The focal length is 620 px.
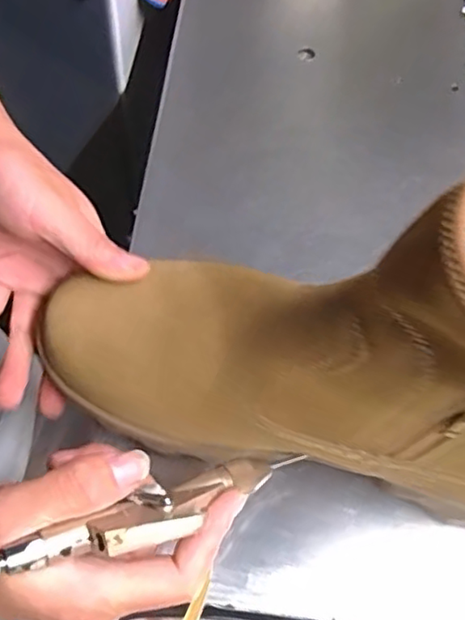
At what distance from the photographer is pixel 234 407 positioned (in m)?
0.287

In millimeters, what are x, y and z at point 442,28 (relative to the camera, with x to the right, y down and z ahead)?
(175, -234, 554)

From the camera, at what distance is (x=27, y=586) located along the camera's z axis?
0.228 metres

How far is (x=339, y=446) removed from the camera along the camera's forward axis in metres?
0.283

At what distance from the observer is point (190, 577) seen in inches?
9.61

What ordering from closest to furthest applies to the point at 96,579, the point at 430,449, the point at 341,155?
the point at 96,579, the point at 430,449, the point at 341,155

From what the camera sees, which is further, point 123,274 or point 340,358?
point 123,274

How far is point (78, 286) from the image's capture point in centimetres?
31.3

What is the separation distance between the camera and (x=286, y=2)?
56.4cm

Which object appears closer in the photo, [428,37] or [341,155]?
[341,155]

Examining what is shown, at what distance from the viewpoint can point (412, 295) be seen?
0.671 feet

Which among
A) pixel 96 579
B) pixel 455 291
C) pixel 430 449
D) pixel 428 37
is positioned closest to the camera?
pixel 455 291

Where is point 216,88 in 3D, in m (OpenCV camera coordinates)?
(-0.014, -0.172, 0.501)

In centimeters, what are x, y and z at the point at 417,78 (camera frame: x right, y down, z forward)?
(14.4, -18.0, 51.4)

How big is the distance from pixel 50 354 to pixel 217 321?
0.091 metres

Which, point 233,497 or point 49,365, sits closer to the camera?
point 233,497

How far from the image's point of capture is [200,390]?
0.973 feet

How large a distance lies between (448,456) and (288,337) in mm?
84

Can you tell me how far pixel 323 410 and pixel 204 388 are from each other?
0.198 feet

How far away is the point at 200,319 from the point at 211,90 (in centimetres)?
26.4

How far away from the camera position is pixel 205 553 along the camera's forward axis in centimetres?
24.8

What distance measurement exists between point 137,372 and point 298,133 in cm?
26.9
